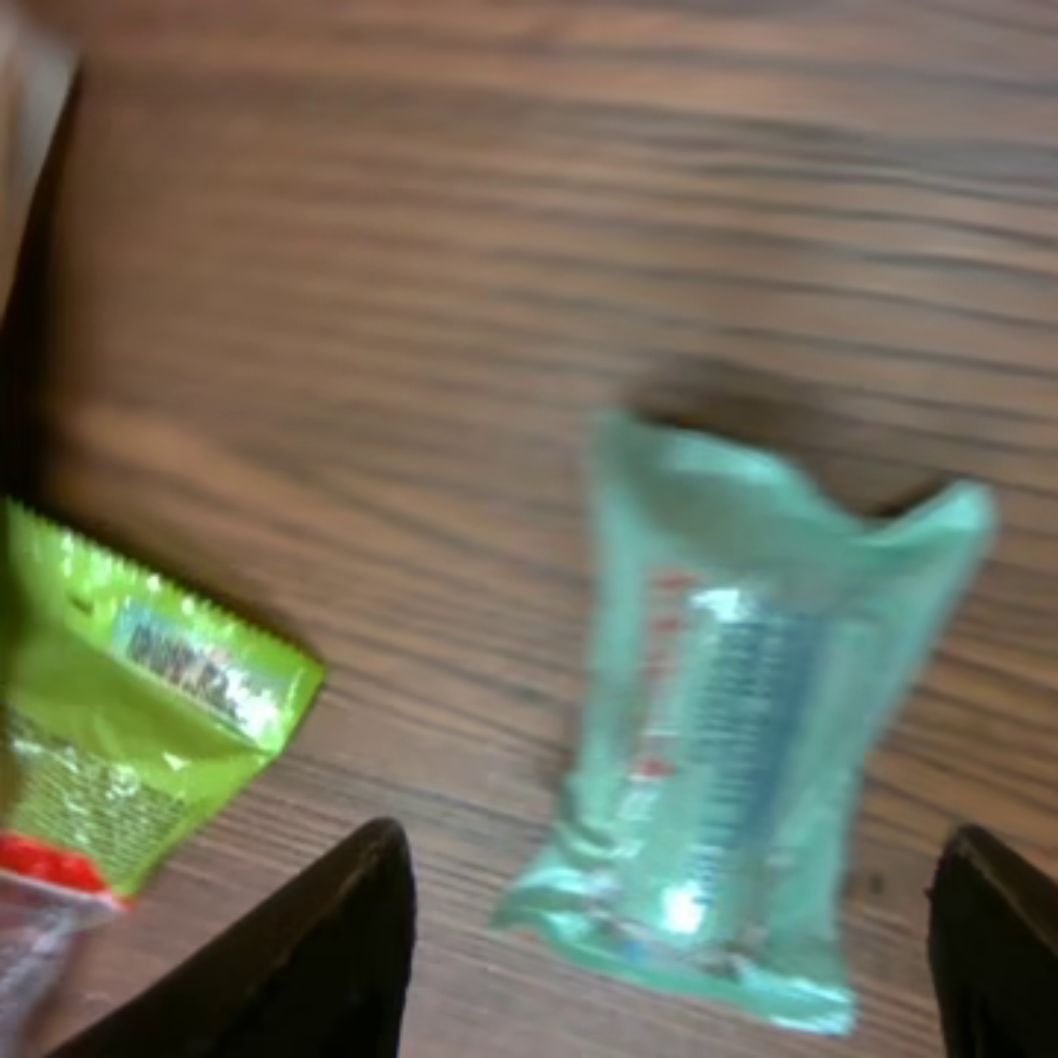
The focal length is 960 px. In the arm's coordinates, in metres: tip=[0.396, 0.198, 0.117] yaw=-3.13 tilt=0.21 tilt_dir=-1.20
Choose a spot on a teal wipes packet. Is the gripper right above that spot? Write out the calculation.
Teal wipes packet: pixel (777, 601)
Where the gripper would land: (701, 612)
Gap right in the picture ≈ 0.013 m
Gap up in the picture ≈ 0.003 m
Picture right, in the arm's axes = (cos(yaw), sin(yaw)) = (cos(-3.13), sin(-3.13)) = (-1.000, -0.012)
Picture up, in the arm's axes = (-sin(yaw), cos(yaw)) = (0.012, -1.000)
Move = gap right * picture right + gap up * picture up = 0.013 * (-1.000, -0.012) + 0.003 * (0.012, -1.000) = (-0.013, -0.003) m
New position = tip + move = (0.396, 0.198) + (-0.013, -0.003) = (0.383, 0.195) m
Length of the move = sqrt((-0.013)^2 + (-0.003)^2) = 0.013 m
Lined up (within 0.02 m)? 0.013 < 0.02, so yes
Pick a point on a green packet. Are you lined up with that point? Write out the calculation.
Green packet: pixel (151, 692)
Where the gripper would land: (701, 612)
Gap right in the picture ≈ -0.128 m
Gap up in the picture ≈ -0.034 m
Picture right, in the arm's axes = (cos(yaw), sin(yaw)) = (cos(-3.13), sin(-3.13)) = (-1.000, -0.012)
Picture up, in the arm's axes = (-sin(yaw), cos(yaw)) = (0.012, -1.000)
Move = gap right * picture right + gap up * picture up = -0.128 * (-1.000, -0.012) + (-0.034) * (0.012, -1.000) = (0.128, 0.036) m
New position = tip + move = (0.396, 0.198) + (0.128, 0.036) = (0.524, 0.234) m
Length of the move = sqrt(0.128^2 + 0.036^2) = 0.133 m
Lined up (within 0.02 m)? 0.133 >= 0.02, so no
